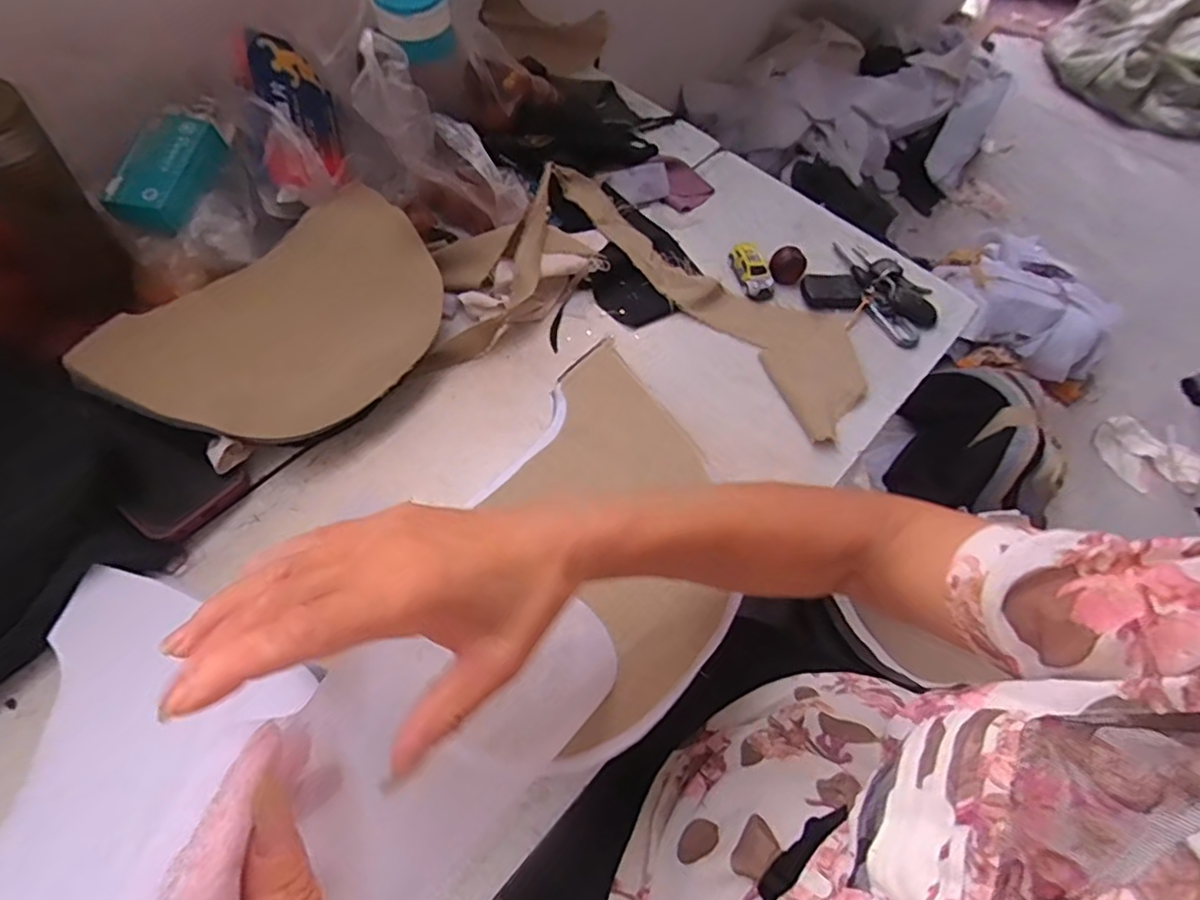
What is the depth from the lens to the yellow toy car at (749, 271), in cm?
61.8
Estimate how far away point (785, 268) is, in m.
0.608
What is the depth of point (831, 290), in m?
0.608
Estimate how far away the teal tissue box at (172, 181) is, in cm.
53.3
